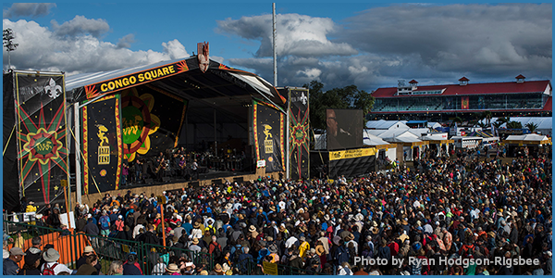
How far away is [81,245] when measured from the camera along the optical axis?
8.12 meters

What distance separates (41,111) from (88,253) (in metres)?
8.69

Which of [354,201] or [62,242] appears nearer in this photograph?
[62,242]

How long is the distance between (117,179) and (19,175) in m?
3.48

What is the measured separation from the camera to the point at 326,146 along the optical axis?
21.4 metres

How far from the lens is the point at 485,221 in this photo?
9.44 meters

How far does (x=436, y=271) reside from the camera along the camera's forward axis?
671cm

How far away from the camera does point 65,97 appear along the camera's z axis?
13133 millimetres

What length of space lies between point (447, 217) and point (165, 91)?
16.3 metres

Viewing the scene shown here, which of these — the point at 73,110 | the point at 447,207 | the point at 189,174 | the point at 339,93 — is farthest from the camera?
the point at 339,93

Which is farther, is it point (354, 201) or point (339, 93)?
point (339, 93)

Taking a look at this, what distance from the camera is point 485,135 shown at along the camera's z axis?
40031 mm

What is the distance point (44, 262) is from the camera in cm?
590

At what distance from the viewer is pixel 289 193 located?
531 inches

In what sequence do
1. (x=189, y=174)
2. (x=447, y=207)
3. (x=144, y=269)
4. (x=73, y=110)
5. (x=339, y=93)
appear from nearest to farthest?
(x=144, y=269) → (x=447, y=207) → (x=73, y=110) → (x=189, y=174) → (x=339, y=93)

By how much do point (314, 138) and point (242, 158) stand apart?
5347 mm

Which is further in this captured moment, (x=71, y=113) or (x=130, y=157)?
(x=130, y=157)

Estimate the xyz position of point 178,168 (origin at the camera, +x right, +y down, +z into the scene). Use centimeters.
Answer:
(-461, 135, 1798)

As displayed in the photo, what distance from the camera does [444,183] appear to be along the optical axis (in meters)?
17.0

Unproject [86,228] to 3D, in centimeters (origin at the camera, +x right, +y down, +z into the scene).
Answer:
(-434, 203, 881)

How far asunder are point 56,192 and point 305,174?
12.1m

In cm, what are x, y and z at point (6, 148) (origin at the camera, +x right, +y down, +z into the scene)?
(-848, 30, 1216)

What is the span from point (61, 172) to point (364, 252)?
11057 millimetres
